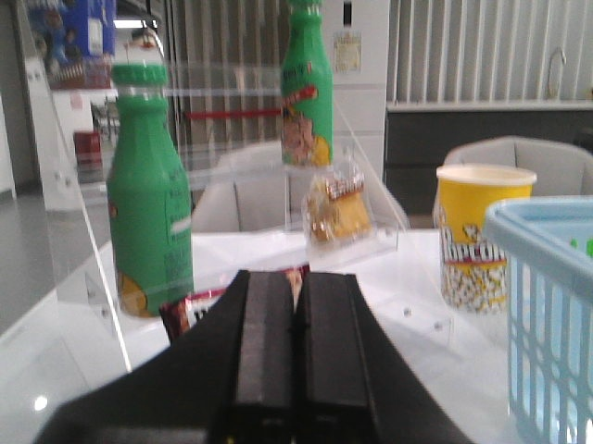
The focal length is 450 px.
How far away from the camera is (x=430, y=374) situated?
476 mm

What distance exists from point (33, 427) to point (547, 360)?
428 mm

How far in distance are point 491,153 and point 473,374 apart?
32.51 inches

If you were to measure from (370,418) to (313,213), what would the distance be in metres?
0.45

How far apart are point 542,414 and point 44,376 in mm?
468

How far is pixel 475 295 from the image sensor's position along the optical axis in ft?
1.96

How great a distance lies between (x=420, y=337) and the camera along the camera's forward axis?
0.55 metres

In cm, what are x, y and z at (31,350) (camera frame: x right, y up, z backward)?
(-30.4, -17.0, -52.2)

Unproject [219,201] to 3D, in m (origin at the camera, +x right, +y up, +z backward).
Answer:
(-0.179, 0.001, -1.040)

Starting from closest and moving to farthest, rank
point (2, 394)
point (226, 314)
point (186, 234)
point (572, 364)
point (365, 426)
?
point (365, 426), point (226, 314), point (572, 364), point (186, 234), point (2, 394)

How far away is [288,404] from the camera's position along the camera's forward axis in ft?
0.23

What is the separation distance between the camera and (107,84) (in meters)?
0.46

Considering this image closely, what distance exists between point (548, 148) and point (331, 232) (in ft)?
2.82

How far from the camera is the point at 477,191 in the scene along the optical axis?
55.6 centimetres

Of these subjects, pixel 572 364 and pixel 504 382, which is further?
pixel 504 382

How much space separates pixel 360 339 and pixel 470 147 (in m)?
1.21

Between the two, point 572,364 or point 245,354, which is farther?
point 572,364

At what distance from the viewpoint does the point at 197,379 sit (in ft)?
0.23

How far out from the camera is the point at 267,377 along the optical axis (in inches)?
3.00

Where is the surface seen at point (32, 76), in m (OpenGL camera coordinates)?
(-0.260, 0.123, -0.451)

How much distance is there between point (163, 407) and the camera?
64 millimetres

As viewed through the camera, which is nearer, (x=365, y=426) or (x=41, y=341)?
(x=365, y=426)

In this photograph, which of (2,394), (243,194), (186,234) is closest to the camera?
(186,234)
